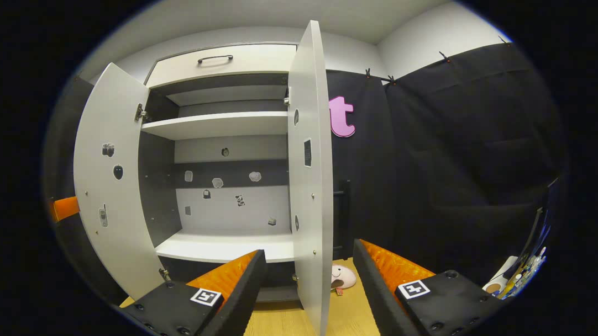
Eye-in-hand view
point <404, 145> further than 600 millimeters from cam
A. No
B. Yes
B
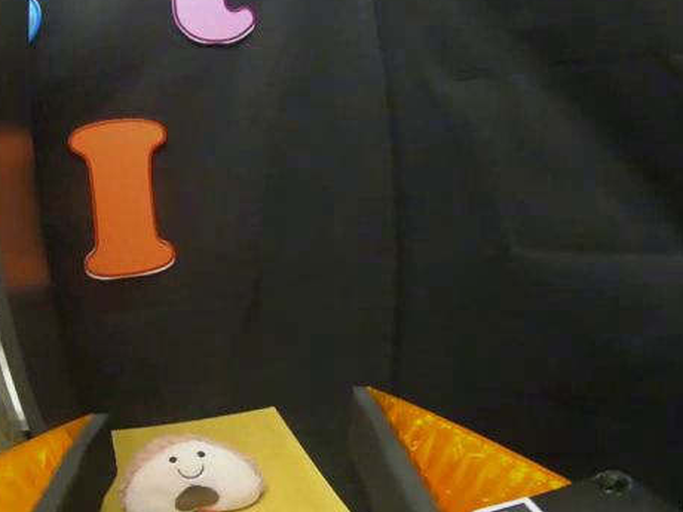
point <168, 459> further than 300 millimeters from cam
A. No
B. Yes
B
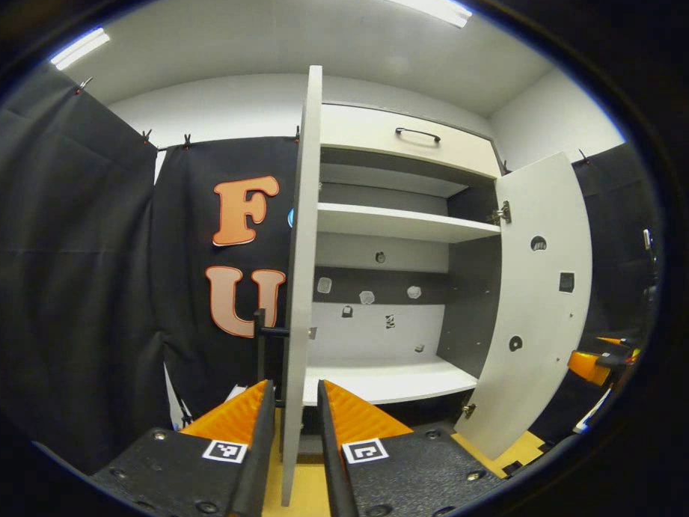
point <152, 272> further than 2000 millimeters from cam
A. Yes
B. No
B
